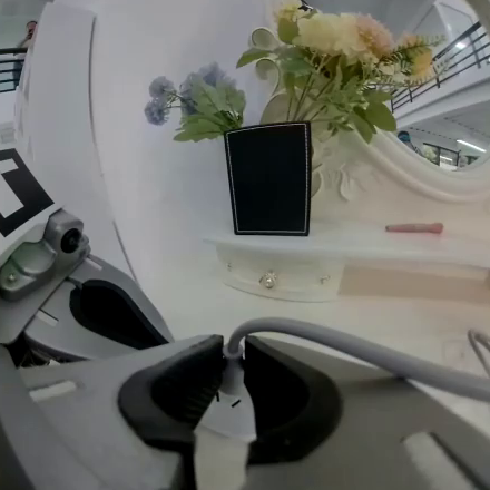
Q1. Estimate the black flower box's real width, not how big it looks in the image. (in inches)
A1. 3.3 inches

Q2. distance from camera to the black flower box? (in inches)
A2. 6.4 inches

